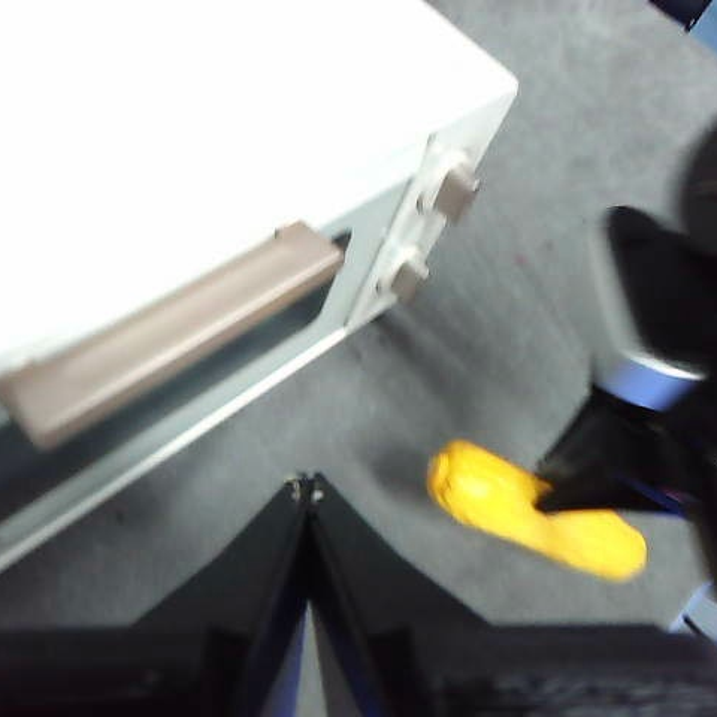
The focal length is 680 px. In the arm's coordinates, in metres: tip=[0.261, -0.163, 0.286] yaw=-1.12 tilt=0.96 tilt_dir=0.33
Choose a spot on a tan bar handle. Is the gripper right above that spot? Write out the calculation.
Tan bar handle: pixel (54, 396)
Spot straight below the gripper: (264, 622)
Error right in the image ≈ -0.069 m
Error up in the image ≈ 0.068 m
Image right, in the arm's axes = (cos(yaw), sin(yaw)) = (cos(-1.12), sin(-1.12)) = (0.436, -0.900)
Image up, in the arm's axes = (-sin(yaw), cos(yaw)) = (0.900, 0.436)
Move = error right × image right + error up × image up = -0.069 × (0.436, -0.900) + 0.068 × (0.900, 0.436) = (0.031, 0.092) m
Goal = tip + move = (0.261, -0.163) + (0.031, 0.092) = (0.292, -0.071) m
Length of the move = √(0.031² + 0.092²) = 0.097 m
Lined up (within 0.02 m)? 0.097 ≥ 0.02, so no
